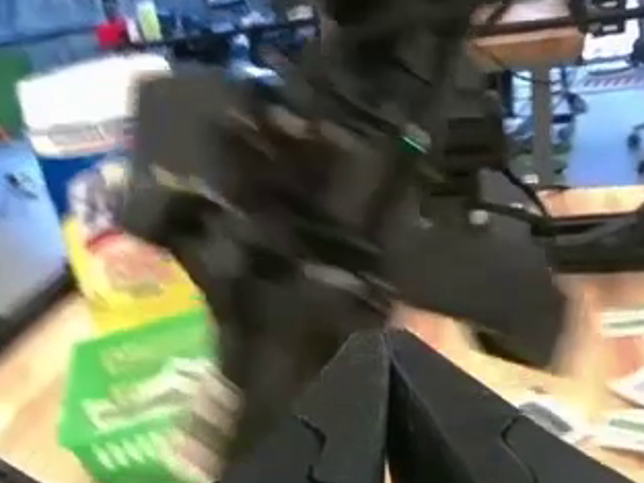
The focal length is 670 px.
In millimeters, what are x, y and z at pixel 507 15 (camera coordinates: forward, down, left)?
(1811, -615, -504)

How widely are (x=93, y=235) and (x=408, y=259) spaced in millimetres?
338

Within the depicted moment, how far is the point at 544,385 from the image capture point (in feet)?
1.32

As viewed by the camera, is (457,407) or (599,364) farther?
(599,364)

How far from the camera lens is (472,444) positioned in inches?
2.65

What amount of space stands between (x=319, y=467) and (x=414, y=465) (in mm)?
24

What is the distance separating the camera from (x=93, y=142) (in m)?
0.45

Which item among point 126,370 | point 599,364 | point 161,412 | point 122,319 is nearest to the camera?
point 161,412

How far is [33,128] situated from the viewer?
0.45m

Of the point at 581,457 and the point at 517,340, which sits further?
the point at 517,340

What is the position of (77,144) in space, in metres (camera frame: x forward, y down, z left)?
(0.447, -0.065, 0.164)

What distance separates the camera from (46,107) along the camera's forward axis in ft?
1.47

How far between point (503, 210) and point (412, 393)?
492 mm

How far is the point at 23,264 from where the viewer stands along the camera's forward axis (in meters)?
3.28

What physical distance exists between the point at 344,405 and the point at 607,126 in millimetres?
3495

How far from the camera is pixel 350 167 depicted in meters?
0.20

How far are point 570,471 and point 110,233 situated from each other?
1.450ft

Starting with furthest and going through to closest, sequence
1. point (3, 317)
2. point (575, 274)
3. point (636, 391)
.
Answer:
point (3, 317) → point (575, 274) → point (636, 391)

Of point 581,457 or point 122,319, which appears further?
point 122,319

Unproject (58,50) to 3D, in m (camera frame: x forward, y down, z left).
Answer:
(4.433, -1.270, 1.749)

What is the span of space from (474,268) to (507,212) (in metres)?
0.38

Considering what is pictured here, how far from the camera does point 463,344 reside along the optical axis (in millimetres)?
464

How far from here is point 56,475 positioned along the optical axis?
405 millimetres
